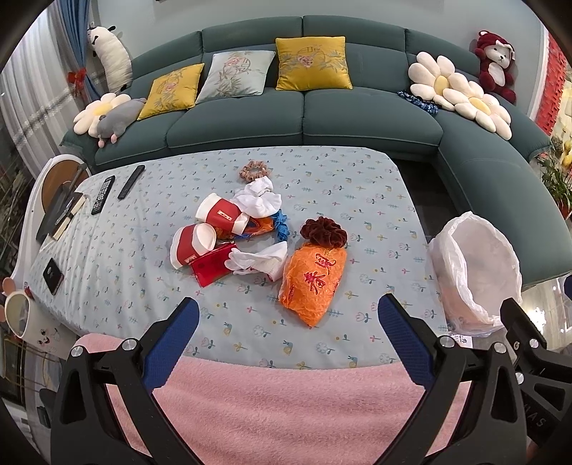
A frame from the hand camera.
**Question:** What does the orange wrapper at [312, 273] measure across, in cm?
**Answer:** ~8.4 cm

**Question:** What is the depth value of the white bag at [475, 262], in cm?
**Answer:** ~41.5 cm

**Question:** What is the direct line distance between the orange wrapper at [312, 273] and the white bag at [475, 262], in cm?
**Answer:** ~46.3 cm

